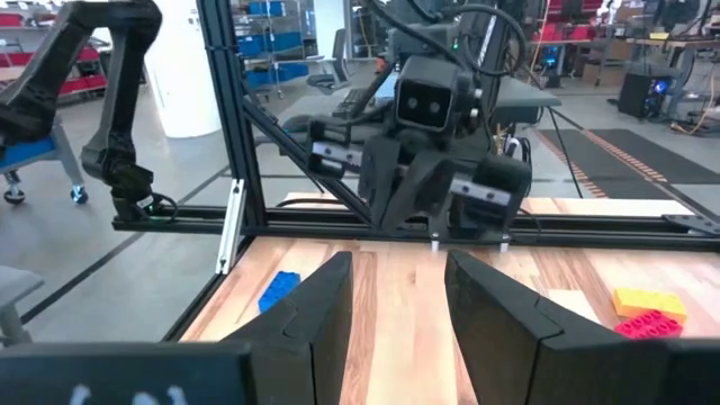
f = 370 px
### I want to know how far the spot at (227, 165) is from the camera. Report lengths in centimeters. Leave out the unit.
332.7

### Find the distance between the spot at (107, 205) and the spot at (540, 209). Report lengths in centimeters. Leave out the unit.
302.2

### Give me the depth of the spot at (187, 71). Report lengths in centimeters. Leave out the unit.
373.2

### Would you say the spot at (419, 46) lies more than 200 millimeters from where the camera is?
yes

